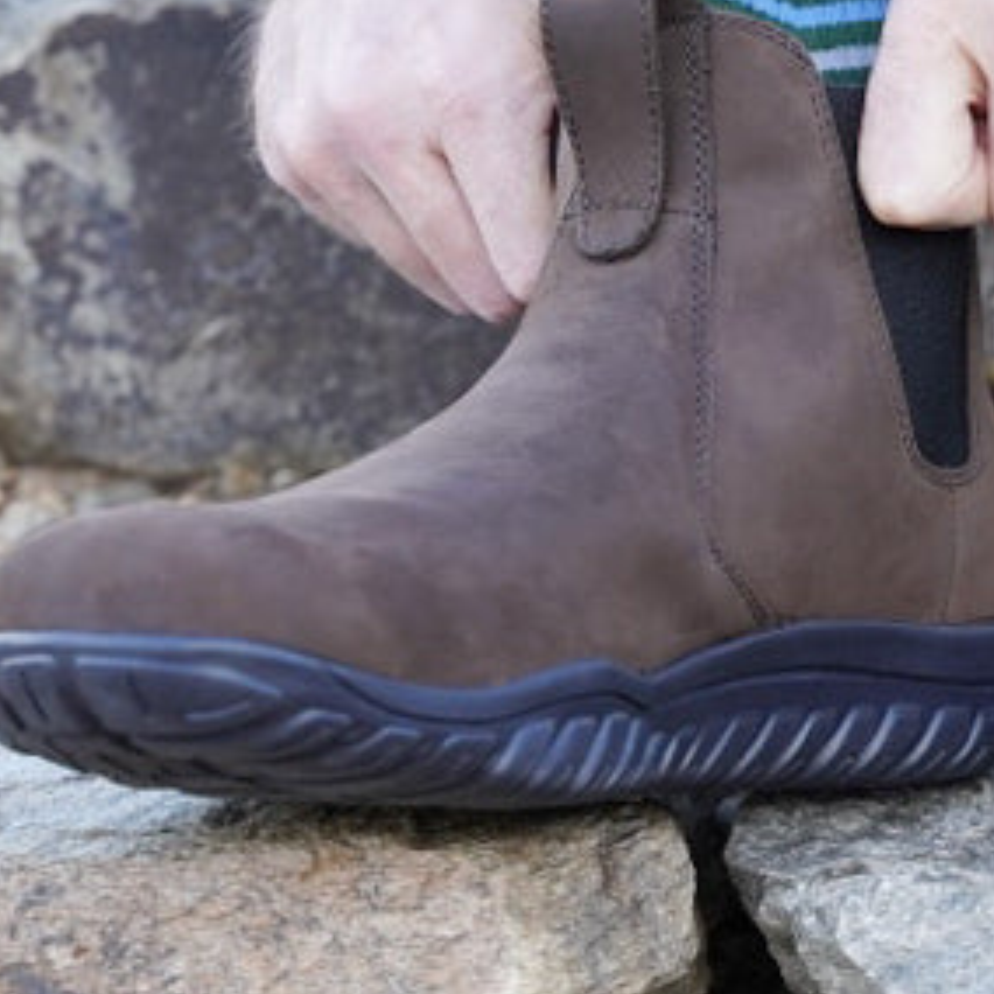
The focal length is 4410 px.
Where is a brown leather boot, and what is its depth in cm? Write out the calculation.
Position in the image: (586, 509)
Edges: (29, 750), (964, 320)
Span in pixels = sqrt((964 - 29)**2 + (750 - 320)**2) = 1029 px
Physical span ~ 29.0 cm
Distance = focal length * physical span / span in pixels = 4410 * 29.0 / 1029 = 124.3 cm
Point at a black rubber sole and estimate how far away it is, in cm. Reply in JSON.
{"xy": [530, 719], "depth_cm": 120.0}
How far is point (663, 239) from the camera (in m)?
1.266
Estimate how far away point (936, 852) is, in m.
1.306
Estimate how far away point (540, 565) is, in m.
1.206
